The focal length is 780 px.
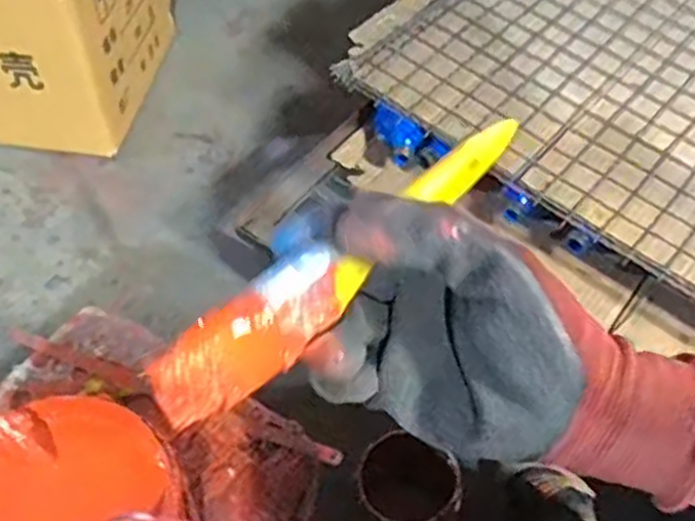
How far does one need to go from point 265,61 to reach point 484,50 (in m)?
0.41

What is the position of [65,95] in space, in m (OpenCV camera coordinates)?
(-0.361, -0.211, 1.007)

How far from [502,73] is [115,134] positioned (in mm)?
529

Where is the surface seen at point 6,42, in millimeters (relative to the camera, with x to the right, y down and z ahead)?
(-411, -263, 951)

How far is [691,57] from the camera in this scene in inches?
34.43

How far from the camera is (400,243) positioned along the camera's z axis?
261mm

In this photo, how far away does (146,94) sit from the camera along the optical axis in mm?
1134

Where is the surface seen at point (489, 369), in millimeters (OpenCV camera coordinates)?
(52, 40, 282)

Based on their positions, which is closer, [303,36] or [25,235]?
[25,235]

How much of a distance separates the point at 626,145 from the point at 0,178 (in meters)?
0.80

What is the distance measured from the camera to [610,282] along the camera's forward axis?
2.691 ft

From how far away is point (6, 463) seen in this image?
50.3 cm

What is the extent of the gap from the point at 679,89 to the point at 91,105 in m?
0.72

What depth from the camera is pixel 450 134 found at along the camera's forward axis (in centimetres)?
82.7

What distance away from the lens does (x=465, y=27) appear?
2.990 ft

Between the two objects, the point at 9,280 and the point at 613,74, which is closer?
the point at 613,74

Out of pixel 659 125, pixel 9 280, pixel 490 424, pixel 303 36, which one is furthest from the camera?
pixel 303 36

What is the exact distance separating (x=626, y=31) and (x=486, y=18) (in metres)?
0.16

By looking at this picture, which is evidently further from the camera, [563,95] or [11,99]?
[11,99]

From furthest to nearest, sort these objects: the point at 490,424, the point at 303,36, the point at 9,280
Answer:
the point at 303,36, the point at 9,280, the point at 490,424

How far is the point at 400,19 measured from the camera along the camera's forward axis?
0.92 meters

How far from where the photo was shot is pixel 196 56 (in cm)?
132.2

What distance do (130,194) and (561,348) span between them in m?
0.86
